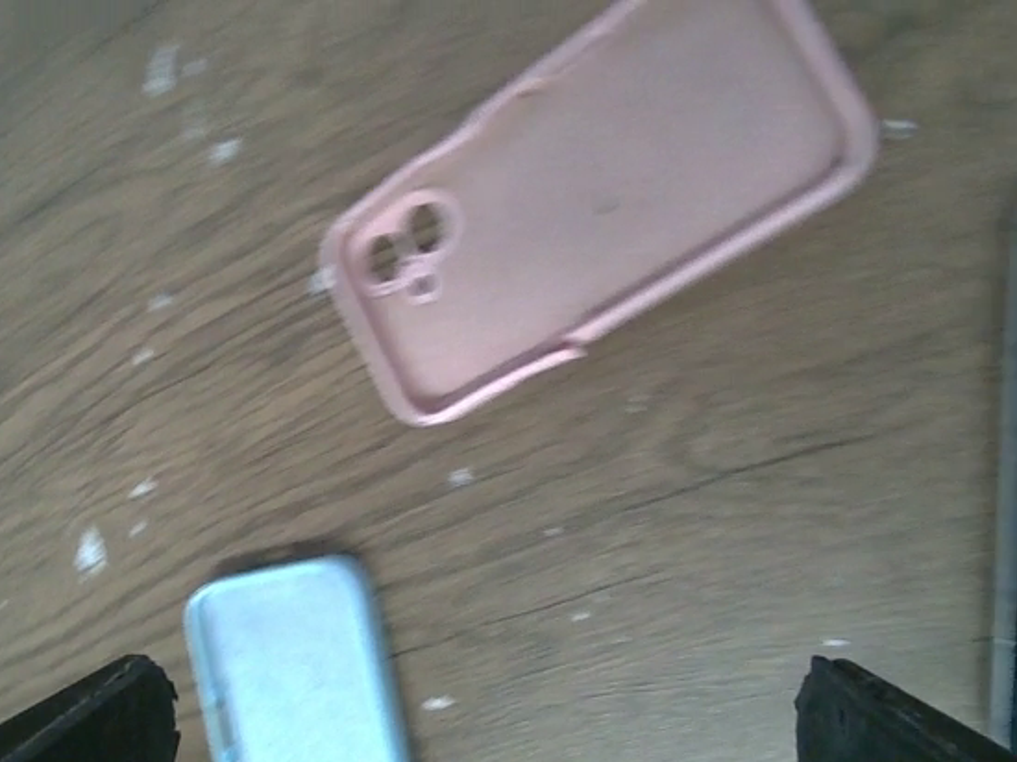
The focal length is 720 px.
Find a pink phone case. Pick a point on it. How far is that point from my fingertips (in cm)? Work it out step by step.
Where the fingertips would meet: at (485, 704), depth ≈ 9.5 cm
Pink phone case: at (688, 128), depth ≈ 20.1 cm
Ahead = object depth - fingertip depth = 20.1 - 9.5 = 10.6 cm
Right of the fingertips ≈ 5.9 cm
Down from the fingertips ≈ -12.3 cm
Total distance = √(ahead² + right² + down²) = √(10.6² + 5.9² + (-12.3)²) = 17.3 cm
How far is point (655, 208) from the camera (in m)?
0.206
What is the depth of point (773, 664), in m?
0.203
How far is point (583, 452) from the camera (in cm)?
22.1
